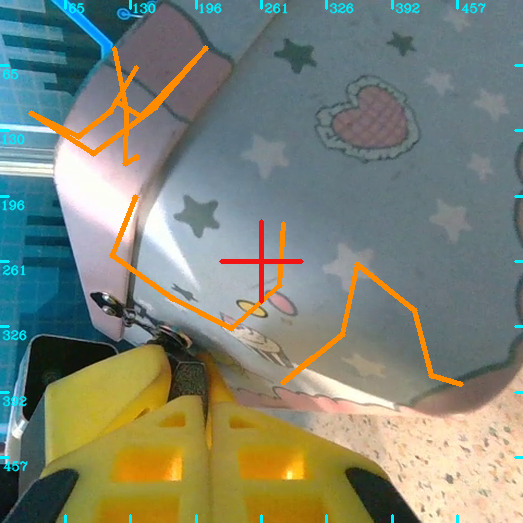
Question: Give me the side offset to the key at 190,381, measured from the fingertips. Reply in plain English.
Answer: The side offset from the fingertips to the key at 190,381 works out to 0.5 centimeters left.

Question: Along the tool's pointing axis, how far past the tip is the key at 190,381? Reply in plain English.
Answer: In the pointing direction, the distance still to close between the jaws and the key at 190,381 is 1.7 centimeters.

